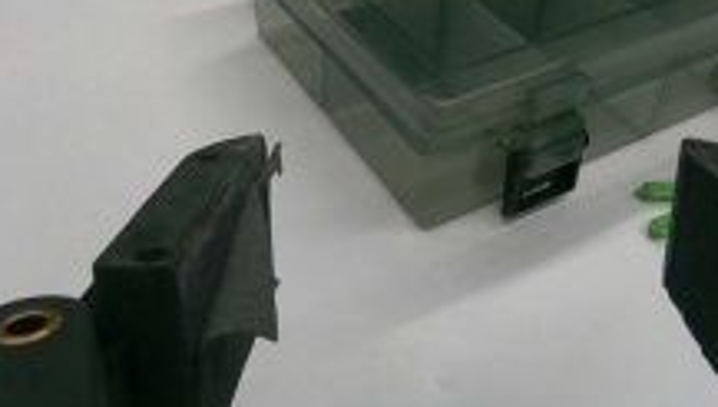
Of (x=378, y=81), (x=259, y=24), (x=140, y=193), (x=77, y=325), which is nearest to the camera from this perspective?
(x=77, y=325)

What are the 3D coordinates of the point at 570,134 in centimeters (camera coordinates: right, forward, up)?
(6.2, 20.6, 2.0)

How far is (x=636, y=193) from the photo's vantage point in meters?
0.231

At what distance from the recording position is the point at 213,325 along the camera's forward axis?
8.1 cm

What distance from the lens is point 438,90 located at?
188mm

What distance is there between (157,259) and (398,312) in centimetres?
13.0

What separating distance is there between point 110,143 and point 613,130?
16.7 cm

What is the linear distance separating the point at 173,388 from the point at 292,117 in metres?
0.187

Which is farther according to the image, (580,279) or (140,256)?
(580,279)

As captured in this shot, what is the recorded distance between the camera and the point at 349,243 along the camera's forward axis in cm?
21.4

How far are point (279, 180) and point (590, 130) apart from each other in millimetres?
101

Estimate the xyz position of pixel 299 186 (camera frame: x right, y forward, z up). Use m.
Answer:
(-0.019, 0.230, 0.006)

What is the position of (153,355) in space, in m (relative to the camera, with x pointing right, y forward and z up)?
(-0.020, 0.074, -0.015)

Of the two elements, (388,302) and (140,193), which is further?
(140,193)

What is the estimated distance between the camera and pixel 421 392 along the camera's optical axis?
18.0 cm

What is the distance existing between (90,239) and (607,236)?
0.504 feet

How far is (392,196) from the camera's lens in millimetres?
228

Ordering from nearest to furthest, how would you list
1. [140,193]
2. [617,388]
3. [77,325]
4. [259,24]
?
1. [77,325]
2. [617,388]
3. [140,193]
4. [259,24]

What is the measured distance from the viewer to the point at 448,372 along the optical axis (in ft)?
0.605

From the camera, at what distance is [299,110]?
25.8 centimetres

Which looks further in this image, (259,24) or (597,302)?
(259,24)

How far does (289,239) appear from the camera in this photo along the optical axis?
215 millimetres

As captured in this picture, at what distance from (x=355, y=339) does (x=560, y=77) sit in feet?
0.301
